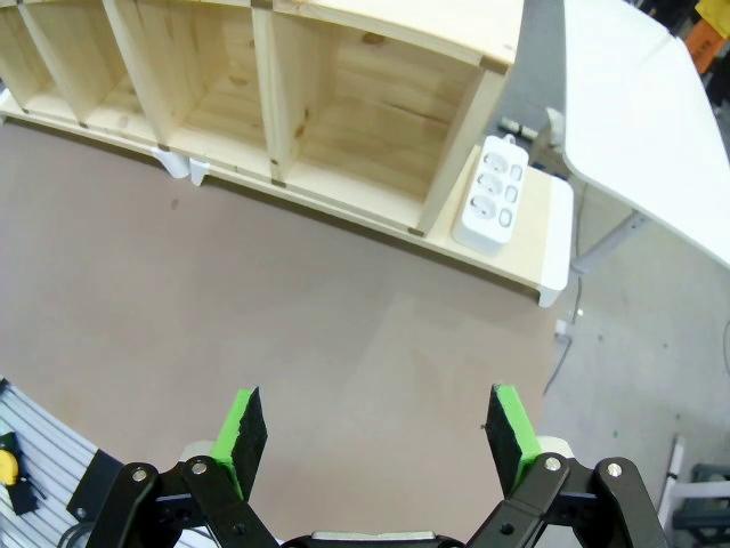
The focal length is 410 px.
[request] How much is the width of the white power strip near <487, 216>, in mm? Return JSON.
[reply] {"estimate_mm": 68}
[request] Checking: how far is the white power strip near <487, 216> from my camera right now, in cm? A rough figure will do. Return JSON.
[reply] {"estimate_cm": 51}
